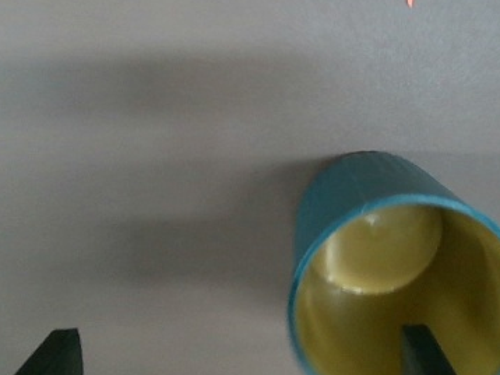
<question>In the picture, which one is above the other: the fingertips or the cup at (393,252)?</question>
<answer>the cup at (393,252)</answer>
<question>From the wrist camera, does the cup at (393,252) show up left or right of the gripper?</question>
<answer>right</answer>
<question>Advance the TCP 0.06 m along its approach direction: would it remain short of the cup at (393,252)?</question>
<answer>yes</answer>
